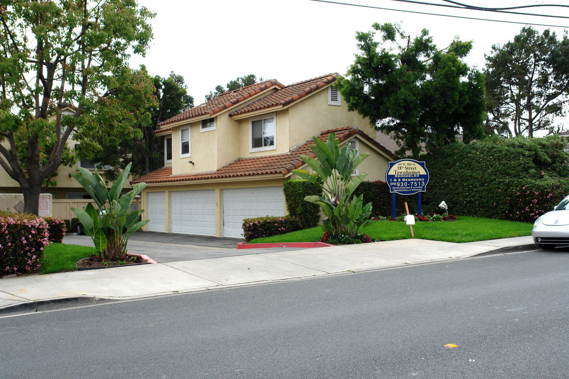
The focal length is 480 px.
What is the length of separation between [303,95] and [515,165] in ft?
29.4

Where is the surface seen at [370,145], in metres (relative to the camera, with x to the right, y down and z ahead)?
(3.77, -1.95, 21.03)

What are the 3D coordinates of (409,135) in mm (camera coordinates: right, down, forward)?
(5462, -2367, 21078)

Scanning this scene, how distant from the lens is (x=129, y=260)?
11219 mm

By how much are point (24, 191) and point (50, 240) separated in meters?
4.65

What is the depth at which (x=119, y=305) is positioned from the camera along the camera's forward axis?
7559 mm

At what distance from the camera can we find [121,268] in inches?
415

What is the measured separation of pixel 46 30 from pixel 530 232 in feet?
58.1

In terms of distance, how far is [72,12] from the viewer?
56.3 ft

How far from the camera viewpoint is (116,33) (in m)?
18.2

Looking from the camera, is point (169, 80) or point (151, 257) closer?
point (151, 257)

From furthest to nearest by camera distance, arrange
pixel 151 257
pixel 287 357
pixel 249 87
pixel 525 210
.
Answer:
pixel 249 87 → pixel 525 210 → pixel 151 257 → pixel 287 357

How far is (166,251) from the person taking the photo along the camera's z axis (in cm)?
1470

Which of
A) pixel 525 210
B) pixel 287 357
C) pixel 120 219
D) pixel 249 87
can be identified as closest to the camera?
pixel 287 357

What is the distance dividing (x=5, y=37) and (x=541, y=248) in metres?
19.1

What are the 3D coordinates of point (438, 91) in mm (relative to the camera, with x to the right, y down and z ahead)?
(6218, -3978, 19469)

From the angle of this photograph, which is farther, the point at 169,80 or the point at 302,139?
the point at 169,80

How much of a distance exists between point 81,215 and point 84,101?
29.2ft

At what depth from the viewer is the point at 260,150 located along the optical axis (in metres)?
22.1

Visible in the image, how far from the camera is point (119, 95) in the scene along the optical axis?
19.1 meters

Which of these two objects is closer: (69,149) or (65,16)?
(65,16)

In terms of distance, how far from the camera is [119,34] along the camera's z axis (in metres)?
18.1

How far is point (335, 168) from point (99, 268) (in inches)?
292
